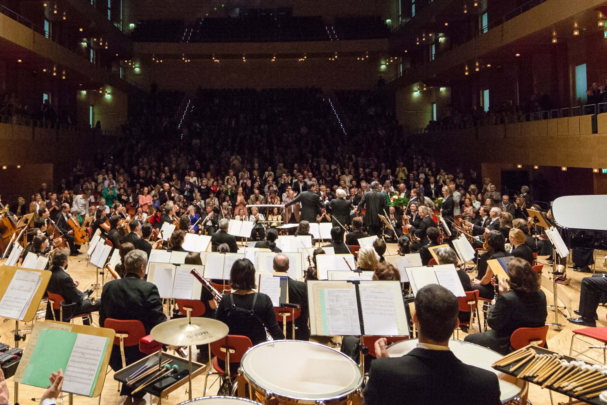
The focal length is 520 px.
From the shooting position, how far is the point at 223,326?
3732 mm

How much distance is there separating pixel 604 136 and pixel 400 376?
12128mm

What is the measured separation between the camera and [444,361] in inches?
94.5

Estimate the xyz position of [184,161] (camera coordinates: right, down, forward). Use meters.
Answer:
(-4.28, -1.47, 18.15)

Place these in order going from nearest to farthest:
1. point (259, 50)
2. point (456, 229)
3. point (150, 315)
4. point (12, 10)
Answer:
point (150, 315)
point (456, 229)
point (12, 10)
point (259, 50)

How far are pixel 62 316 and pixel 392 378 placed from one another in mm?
4192

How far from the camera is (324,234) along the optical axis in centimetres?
861

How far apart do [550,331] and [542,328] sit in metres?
3.06

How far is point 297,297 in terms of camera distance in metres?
5.70

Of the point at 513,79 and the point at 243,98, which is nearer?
the point at 513,79

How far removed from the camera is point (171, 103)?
27165mm

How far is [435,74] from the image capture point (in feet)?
73.9

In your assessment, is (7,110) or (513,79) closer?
(7,110)

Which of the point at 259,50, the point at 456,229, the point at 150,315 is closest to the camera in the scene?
the point at 150,315

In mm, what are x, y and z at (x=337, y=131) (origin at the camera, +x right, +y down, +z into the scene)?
(1442, -3312, 23898)

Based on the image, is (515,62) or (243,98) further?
(243,98)

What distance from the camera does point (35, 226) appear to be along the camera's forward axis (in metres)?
10.7

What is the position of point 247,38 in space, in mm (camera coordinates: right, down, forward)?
(-2905, -8413, 25770)

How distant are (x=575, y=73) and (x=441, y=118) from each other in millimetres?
8252

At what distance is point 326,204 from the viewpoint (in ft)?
39.3

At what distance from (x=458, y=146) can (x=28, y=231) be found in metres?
15.8

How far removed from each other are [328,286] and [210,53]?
24169 millimetres

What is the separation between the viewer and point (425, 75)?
76.7 ft
